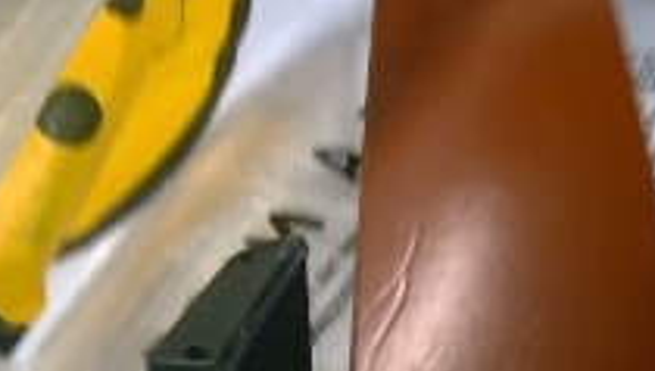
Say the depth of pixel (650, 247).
About 7.9cm.
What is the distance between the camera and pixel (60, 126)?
Roughly 13.8cm.
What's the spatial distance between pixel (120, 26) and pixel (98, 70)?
About 1.1cm.
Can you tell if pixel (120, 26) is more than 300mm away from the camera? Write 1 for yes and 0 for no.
0
